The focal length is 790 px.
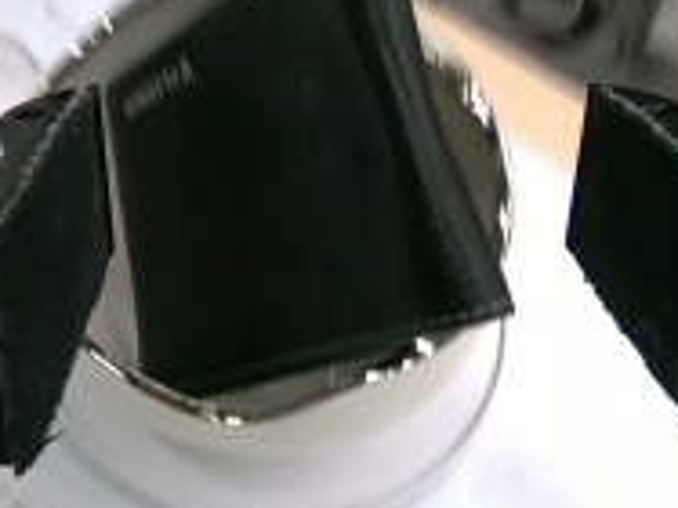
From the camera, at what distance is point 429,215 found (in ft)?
0.516

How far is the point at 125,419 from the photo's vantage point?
9.20 inches

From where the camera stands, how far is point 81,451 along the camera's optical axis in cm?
23.5

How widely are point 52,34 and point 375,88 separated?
21.3cm

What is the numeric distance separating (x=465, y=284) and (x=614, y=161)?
0.052 meters

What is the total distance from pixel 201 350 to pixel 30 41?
186 millimetres

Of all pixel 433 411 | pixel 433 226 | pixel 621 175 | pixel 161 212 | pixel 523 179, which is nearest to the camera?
pixel 621 175

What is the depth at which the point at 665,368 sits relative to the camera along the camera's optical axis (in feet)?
0.327

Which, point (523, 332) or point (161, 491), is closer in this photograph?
point (161, 491)

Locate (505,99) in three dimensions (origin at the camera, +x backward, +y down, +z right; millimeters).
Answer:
(-382, -75, 80)

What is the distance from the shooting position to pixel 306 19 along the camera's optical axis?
0.176 meters

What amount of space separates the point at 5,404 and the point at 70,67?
157mm

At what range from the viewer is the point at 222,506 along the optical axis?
0.228m

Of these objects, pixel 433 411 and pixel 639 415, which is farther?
pixel 639 415

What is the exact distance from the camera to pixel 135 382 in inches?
7.09

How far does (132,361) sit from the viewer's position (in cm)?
22.5

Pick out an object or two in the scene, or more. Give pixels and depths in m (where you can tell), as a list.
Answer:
- wallet (291, 168): 0.180 m
- dish (291, 466)

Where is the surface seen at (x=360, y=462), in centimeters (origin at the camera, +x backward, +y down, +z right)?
(-24.5, 6.2, 0.6)
